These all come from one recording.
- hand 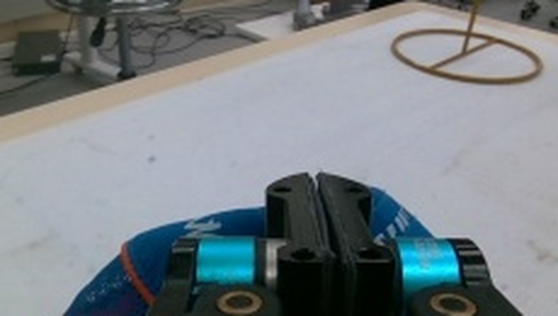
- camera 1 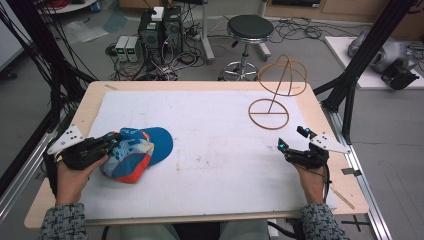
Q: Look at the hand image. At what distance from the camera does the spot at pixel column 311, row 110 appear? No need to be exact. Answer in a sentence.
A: The distance from the camera to the spot at pixel column 311, row 110 is 0.46 m.
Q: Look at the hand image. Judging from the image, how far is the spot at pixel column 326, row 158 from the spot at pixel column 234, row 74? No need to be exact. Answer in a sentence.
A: Taking depth into account, the spot at pixel column 326, row 158 and the spot at pixel column 234, row 74 are 0.18 m apart.
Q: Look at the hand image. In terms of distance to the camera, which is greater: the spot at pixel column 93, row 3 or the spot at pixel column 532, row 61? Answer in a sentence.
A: Of the pair the spot at pixel column 93, row 3 and the spot at pixel column 532, row 61, the one farther out is the spot at pixel column 93, row 3.
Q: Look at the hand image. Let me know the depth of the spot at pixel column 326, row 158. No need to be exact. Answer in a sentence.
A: Relative to the camera, the spot at pixel column 326, row 158 sits at a depth of 0.39 m.
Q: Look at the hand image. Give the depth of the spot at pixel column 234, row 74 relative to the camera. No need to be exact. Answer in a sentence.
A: Along the camera's viewing axis, the spot at pixel column 234, row 74 is 0.52 m out.
